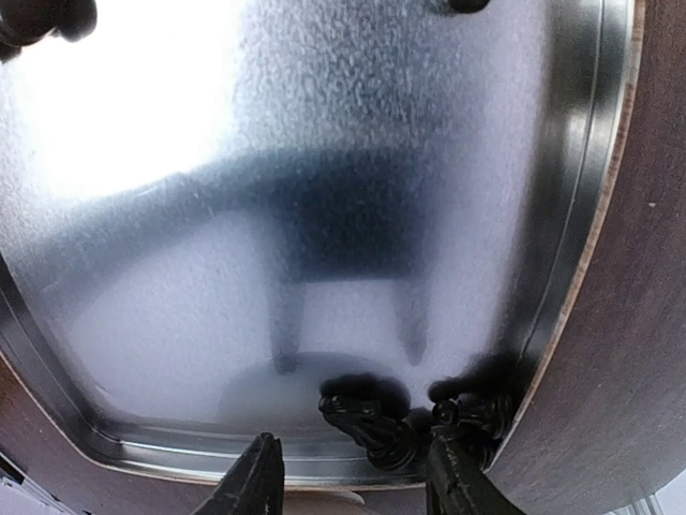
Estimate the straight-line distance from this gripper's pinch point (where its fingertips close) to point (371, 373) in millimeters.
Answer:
23

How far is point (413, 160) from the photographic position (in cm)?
6.8

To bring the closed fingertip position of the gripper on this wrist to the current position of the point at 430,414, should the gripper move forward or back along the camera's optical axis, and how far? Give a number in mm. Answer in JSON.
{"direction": "forward", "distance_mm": 22}

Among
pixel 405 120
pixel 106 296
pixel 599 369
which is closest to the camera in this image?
pixel 405 120

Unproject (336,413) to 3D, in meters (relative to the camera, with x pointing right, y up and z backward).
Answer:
(-0.004, -0.045, -0.098)

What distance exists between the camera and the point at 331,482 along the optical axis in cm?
11.8

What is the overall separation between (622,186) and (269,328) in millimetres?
96

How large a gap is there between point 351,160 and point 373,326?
4.3 cm

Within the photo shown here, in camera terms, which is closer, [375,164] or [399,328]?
[375,164]

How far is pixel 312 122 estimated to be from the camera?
2.51 inches

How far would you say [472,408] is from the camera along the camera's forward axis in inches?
4.00

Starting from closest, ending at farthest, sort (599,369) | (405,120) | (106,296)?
1. (405,120)
2. (106,296)
3. (599,369)

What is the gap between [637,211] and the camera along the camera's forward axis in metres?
0.074

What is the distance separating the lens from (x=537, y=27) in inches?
2.07

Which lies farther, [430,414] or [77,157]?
[430,414]

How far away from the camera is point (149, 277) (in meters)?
0.082

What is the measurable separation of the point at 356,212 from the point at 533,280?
0.048 m

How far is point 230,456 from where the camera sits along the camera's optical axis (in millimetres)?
123

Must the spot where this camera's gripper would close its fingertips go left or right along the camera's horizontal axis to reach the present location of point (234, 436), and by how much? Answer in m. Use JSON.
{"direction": "left", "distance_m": 0.045}

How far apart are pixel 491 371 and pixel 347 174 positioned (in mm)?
76

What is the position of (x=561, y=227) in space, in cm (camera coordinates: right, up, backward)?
(4.8, 0.6, -7.3)

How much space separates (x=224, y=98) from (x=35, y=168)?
5.5 cm

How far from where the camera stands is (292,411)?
112 mm

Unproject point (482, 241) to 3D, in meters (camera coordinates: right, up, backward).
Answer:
(0.030, 0.003, -0.078)

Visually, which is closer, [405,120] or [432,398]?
[405,120]

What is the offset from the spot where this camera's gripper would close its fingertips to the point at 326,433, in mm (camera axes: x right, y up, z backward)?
(-10, -10, -28)

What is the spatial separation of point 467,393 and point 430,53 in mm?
98
